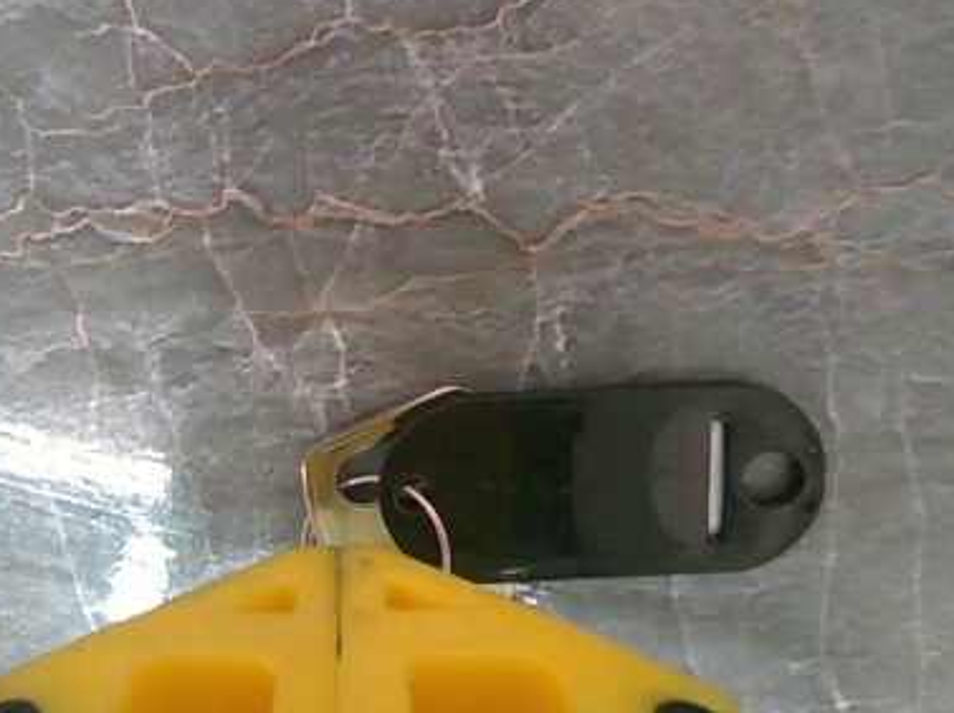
The width across the black key tag works out to 2.1 centimeters.
From one end to the other, the black key tag is roughly 4.9 centimeters.
